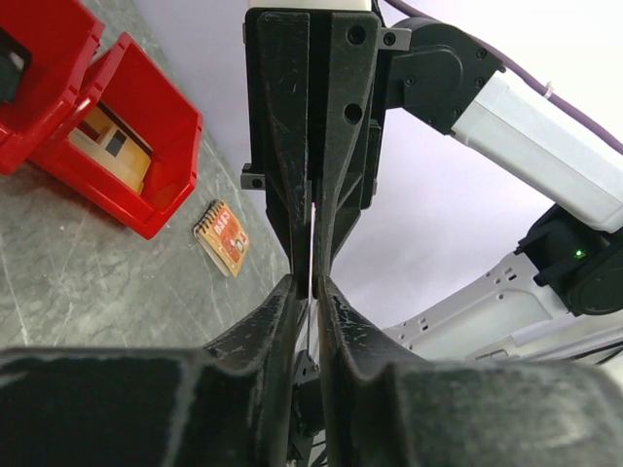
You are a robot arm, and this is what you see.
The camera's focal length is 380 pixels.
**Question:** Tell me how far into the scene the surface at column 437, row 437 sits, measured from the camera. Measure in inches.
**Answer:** Close to 1.2 in.

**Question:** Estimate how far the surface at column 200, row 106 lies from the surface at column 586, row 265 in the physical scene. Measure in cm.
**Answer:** I'd say 63.2 cm.

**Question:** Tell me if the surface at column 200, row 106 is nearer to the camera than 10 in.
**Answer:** nope

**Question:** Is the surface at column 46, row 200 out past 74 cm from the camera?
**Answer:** nope

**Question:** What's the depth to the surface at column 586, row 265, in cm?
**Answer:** 34.5 cm, roughly.

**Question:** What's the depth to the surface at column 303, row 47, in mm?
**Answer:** Approximately 161 mm.

